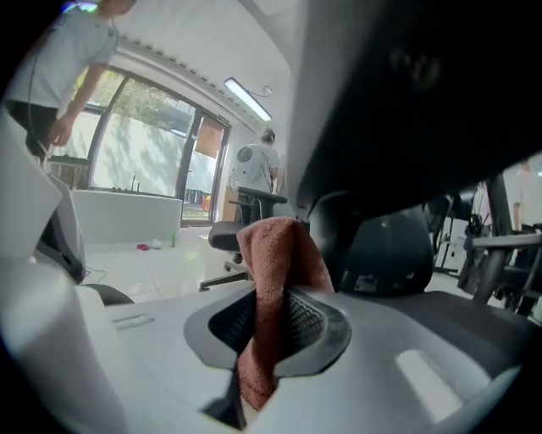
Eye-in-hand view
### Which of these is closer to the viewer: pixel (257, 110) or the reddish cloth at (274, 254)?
The reddish cloth at (274, 254).

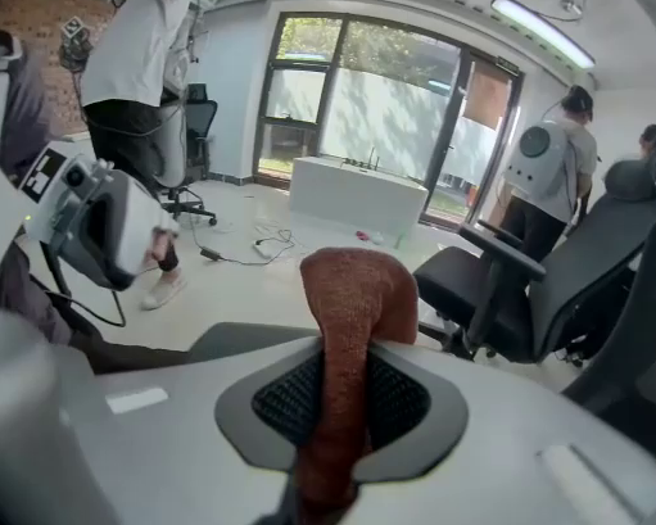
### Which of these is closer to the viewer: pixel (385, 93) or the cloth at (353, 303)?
The cloth at (353, 303).

